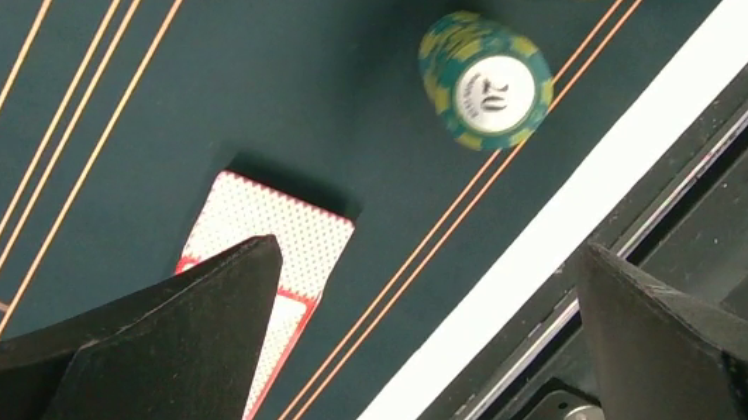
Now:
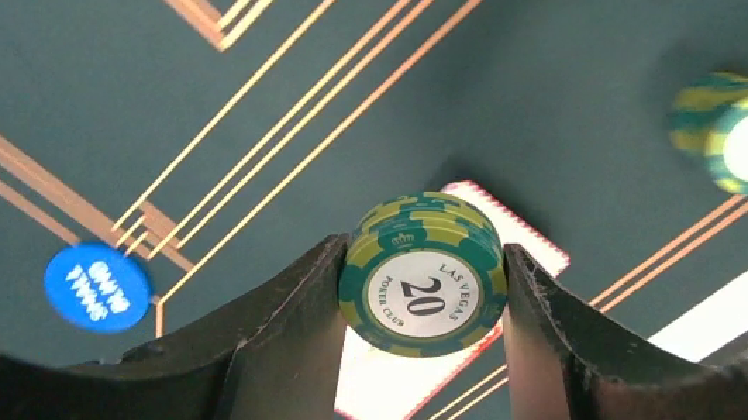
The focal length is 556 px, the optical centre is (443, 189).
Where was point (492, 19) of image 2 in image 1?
[203, 8]
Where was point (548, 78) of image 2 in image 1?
[281, 54]
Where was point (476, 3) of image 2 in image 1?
out of view
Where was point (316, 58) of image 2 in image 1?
[45, 83]
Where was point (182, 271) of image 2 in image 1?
out of view
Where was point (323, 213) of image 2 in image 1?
[113, 229]
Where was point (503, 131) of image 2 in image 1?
[257, 115]
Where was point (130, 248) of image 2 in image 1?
out of view
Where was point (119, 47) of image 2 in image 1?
out of view
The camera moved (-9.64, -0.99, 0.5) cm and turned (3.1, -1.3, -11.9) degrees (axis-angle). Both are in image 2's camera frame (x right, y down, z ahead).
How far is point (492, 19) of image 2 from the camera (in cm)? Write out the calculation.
Same point in image 1: (203, 8)
Lens distortion: small
Without the rotation = (203, 8) rotated by (-3.1, 1.3, 11.9) degrees = (260, -1)
Shift in x = 260 − 492 = -232 px
Pixels from centre = 260 − 443 = -183 px
Depth = (focal length × move right − pixels from centre × move ahead) / shift = (556 × (-9.64) − (-183) × 0.5) / (-232) = (-5359.84 − (-91.5)) / (-232) = -5268.34 / (-232) = 22.7 cm
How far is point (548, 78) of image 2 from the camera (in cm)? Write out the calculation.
Same point in image 1: (281, 54)
Lens distortion: small
Without the rotation = (281, 54) rotated by (-3.1, 1.3, 11.9) degrees = (324, 57)
Shift in x = 324 − 548 = -224 px
Pixels from centre = 324 − 443 = -119 px
Depth = (focal length × move right − pixels from centre × move ahead) / shift = (556 × (-9.64) − (-119) × 0.5) / (-224) = (-5359.84 − (-59.5)) / (-224) = -5300.34 / (-224) = 23.7 cm
